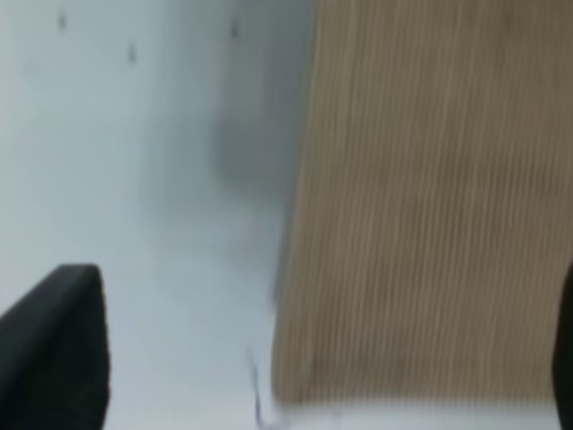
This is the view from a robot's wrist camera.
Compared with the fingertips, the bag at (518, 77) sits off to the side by 6 cm to the right.
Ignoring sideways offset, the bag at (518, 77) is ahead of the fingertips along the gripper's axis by 13 cm.
